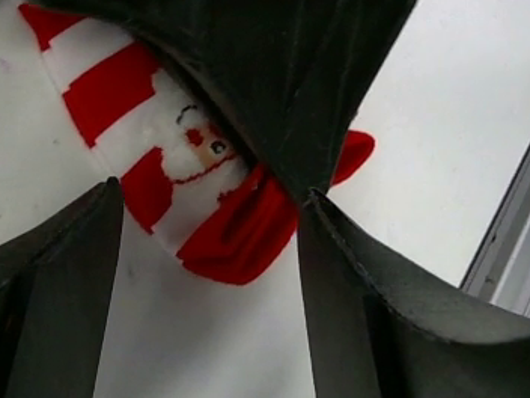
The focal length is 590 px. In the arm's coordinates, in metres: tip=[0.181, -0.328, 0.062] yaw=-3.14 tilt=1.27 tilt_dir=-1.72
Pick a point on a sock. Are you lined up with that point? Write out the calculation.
Sock: at (222, 214)
Going straight down, the gripper lands at: (146, 230)
Error right in the image ≈ 0.021 m
Error up in the image ≈ 0.005 m
Image right, in the arm's axes = (cos(yaw), sin(yaw)) = (cos(-3.14), sin(-3.14)) = (-1.000, -0.002)
Image up, in the arm's axes = (-sin(yaw), cos(yaw)) = (0.002, -1.000)
Move = error right · image right + error up · image up = 0.021 · (-1.000, -0.002) + 0.005 · (0.002, -1.000) = (-0.021, -0.005) m
New position = tip + move = (0.181, -0.328) + (-0.021, -0.005) = (0.160, -0.333) m
Distance to move = √((-0.021)² + (-0.005)²) = 0.022 m
Lined up (within 0.02 m)? 0.022 ≥ 0.02, so no
